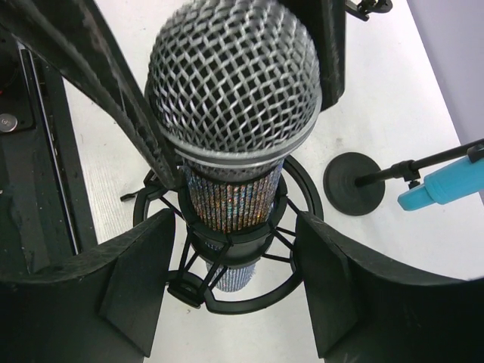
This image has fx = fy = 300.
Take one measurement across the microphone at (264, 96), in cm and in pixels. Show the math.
True size ~ 4.4 cm
Edge pixels: (167, 138), (318, 74)
Size in the image = sqrt((318 - 167)**2 + (138 - 74)**2) = 164 px
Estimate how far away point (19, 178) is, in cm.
44.9
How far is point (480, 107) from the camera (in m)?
0.551
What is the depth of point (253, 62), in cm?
7.0
